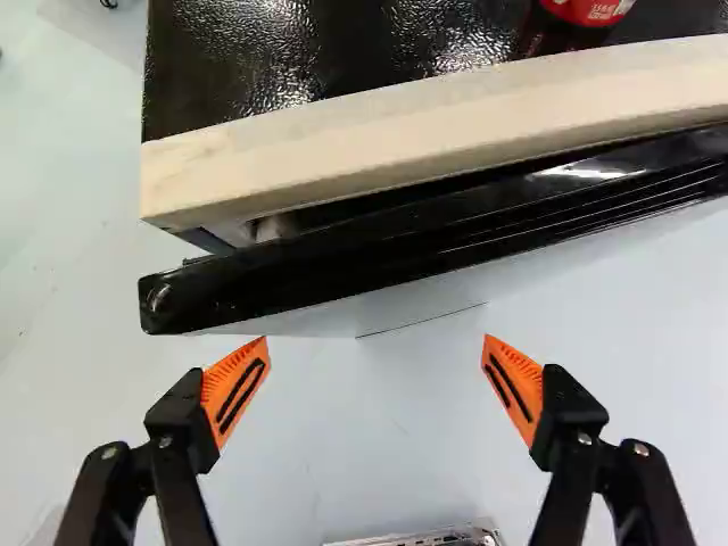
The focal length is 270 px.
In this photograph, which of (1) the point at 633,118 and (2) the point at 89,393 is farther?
(2) the point at 89,393

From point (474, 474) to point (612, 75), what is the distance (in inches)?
37.93

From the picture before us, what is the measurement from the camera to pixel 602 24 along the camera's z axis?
146 mm

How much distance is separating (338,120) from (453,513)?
40.23 inches

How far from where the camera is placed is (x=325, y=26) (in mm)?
159

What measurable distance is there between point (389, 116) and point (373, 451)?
0.892 m

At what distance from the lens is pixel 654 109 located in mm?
136

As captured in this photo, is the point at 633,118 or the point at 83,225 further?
the point at 83,225

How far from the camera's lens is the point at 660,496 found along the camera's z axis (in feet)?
0.272

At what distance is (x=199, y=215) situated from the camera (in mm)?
144

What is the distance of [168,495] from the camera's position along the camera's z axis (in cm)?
8.6

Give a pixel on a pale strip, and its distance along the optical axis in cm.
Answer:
(432, 126), 13.8 cm

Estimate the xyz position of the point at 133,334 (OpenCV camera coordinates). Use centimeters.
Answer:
(-83.1, 17.0, 92.3)

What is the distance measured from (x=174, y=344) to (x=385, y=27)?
1.073 metres

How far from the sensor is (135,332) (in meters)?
0.927

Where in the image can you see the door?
(455, 234)

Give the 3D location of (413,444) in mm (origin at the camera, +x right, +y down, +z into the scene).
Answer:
(119, 478, 817)

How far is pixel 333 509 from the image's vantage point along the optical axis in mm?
797

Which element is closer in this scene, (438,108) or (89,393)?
(438,108)
